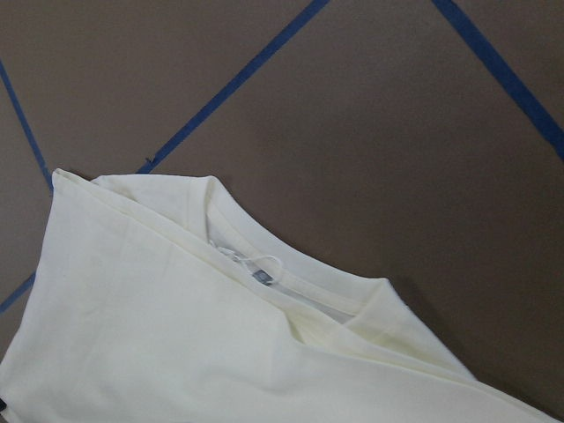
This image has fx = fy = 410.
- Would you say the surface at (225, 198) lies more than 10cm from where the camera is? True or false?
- True.
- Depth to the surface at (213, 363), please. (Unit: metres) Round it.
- I'd estimate 0.34m.
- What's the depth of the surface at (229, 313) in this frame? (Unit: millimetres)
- Depth: 333mm.
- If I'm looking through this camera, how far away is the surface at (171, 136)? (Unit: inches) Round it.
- I'd say 15in.
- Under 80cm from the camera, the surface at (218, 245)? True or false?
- True.
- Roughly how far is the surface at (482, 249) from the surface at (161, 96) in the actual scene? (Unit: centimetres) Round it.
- About 30cm, straight-line.
